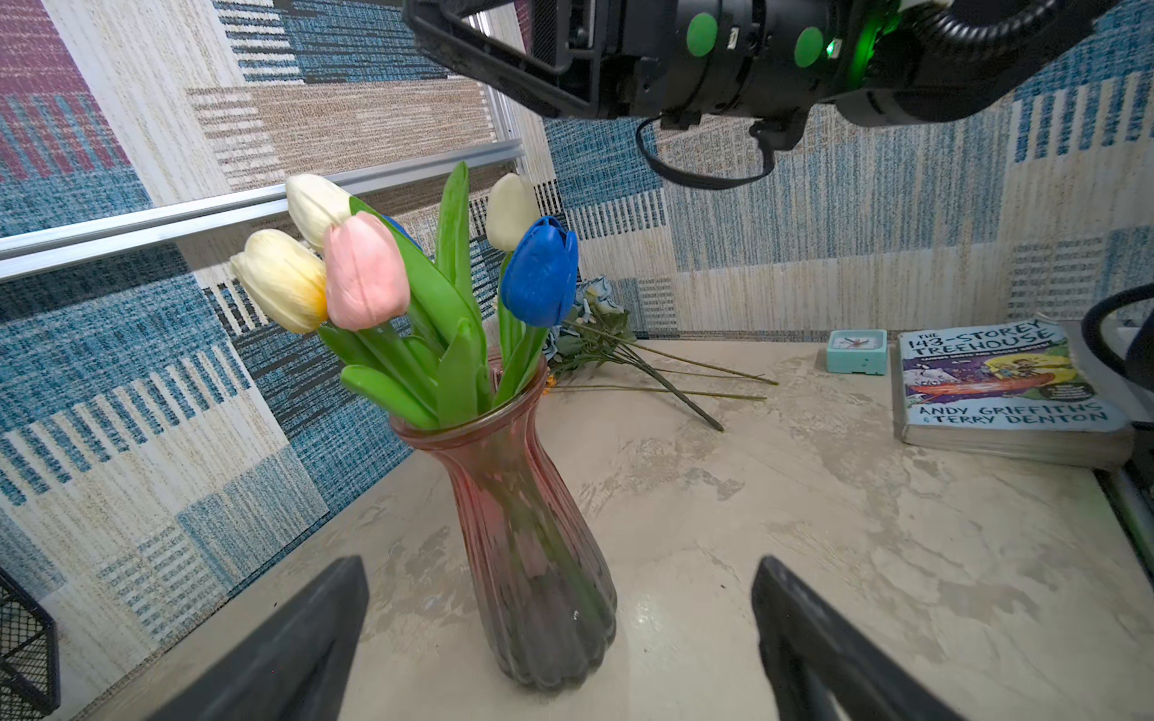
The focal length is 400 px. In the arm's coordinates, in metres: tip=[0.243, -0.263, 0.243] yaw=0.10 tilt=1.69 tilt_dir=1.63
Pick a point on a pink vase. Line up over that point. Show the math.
Pink vase: pixel (537, 562)
Spot straight below the gripper: below the image
Error right in the image ≈ -0.045 m
Error up in the image ≈ 0.127 m
Image right, in the arm's axes = (cos(yaw), sin(yaw)) = (cos(0.10), sin(0.10)) = (0.995, 0.100)
Image up, in the arm's axes = (-sin(yaw), cos(yaw)) = (-0.100, 0.995)
Move = error right · image right + error up · image up = -0.045 · (0.995, 0.100) + 0.127 · (-0.100, 0.995) = (-0.057, 0.122) m
New position = tip + move = (0.243, -0.263) + (-0.057, 0.122) = (0.186, -0.141) m
Length of the move = √((-0.057)² + 0.122²) = 0.135 m
Lined up to begin with (within 0.02 m)? 0.135 ≥ 0.02, so no
